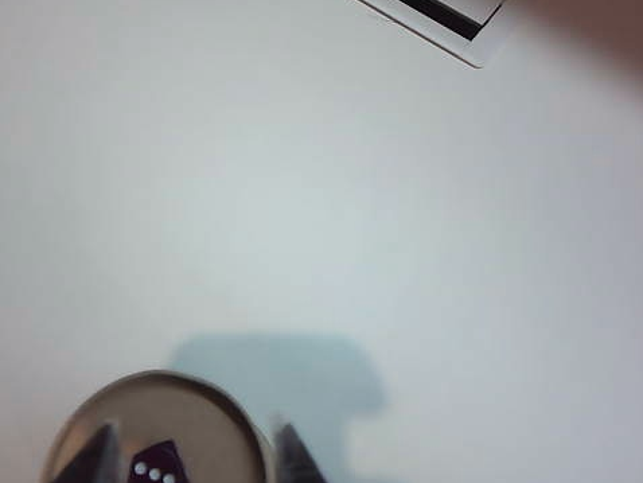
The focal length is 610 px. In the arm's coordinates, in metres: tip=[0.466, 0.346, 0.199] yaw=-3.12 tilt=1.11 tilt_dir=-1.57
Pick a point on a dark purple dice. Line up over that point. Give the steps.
Dark purple dice: pixel (156, 474)
Spot straight below the gripper: (204, 476)
Offset right in the picture ≈ -0.010 m
Offset up in the picture ≈ -0.002 m
Picture right, in the arm's axes = (cos(yaw), sin(yaw)) = (cos(-3.12), sin(-3.12)) = (-1.000, -0.022)
Picture up, in the arm's axes = (-sin(yaw), cos(yaw)) = (0.022, -1.000)
Move = offset right · picture right + offset up · picture up = -0.010 · (-1.000, -0.022) + (-0.002) · (0.022, -1.000) = (0.010, 0.002) m
Target = tip + move = (0.466, 0.346) + (0.010, 0.002) = (0.476, 0.348) m
Length of the move = √(0.010² + 0.002²) = 0.010 m
Lined up before the move (within 0.02 m)? 0.010 < 0.02, so yes
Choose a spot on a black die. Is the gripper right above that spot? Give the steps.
Black die: pixel (159, 443)
Spot straight below the gripper: (204, 476)
Offset right in the picture ≈ -0.011 m
Offset up in the picture ≈ 0.005 m
Picture right, in the arm's axes = (cos(yaw), sin(yaw)) = (cos(-3.12), sin(-3.12)) = (-1.000, -0.022)
Picture up, in the arm's axes = (-sin(yaw), cos(yaw)) = (0.022, -1.000)
Move = offset right · picture right + offset up · picture up = -0.011 · (-1.000, -0.022) + 0.005 · (0.022, -1.000) = (0.011, -0.005) m
Target = tip + move = (0.466, 0.346) + (0.011, -0.005) = (0.477, 0.341) m
Length of the move = √(0.011² + (-0.005)²) = 0.012 m
Lined up (within 0.02 m)? 0.012 < 0.02, so yes
